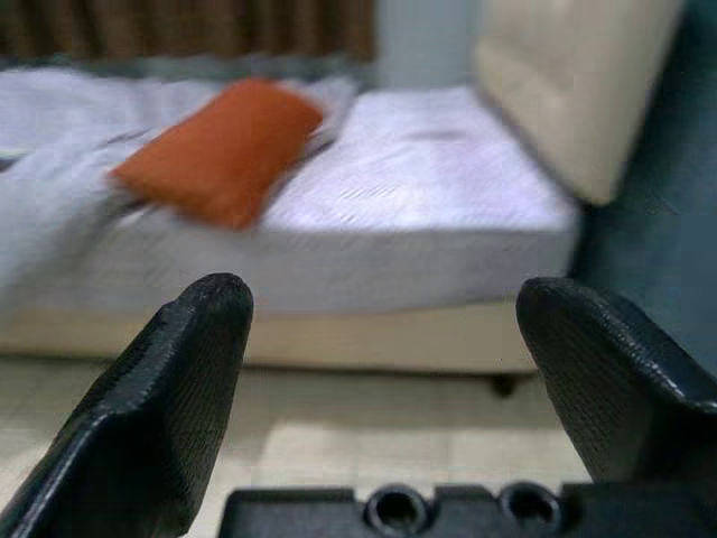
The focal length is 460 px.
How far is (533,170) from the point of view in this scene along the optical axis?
2.911 ft

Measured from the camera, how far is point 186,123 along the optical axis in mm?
840

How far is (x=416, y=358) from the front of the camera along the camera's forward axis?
2.968 feet

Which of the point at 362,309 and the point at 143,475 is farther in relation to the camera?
the point at 362,309

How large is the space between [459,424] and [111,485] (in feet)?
3.037

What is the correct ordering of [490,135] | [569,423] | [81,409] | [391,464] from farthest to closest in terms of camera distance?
[490,135] → [391,464] → [569,423] → [81,409]

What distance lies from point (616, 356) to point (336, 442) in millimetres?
877

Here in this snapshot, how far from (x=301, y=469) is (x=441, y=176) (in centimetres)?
61.0

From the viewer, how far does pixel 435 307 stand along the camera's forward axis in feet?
2.756

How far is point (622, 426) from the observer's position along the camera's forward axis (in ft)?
0.226

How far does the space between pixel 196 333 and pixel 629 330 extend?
6.8cm

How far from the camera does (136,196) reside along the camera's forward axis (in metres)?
0.749

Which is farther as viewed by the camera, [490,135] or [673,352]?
[490,135]

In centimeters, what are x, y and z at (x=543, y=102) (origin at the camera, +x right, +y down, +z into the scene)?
(34.3, -30.0, 84.1)

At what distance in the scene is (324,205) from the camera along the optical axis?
802 mm

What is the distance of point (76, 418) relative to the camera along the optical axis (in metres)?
0.060

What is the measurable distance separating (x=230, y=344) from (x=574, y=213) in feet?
2.650

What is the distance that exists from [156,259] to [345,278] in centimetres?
33.9

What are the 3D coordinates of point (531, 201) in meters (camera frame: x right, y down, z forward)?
(0.303, -0.110, 0.797)

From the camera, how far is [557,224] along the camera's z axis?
0.769 meters

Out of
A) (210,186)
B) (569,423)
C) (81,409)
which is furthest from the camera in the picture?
(210,186)

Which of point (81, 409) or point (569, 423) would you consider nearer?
point (81, 409)

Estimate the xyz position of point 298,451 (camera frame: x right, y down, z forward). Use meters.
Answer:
(-0.115, 0.355, 0.863)
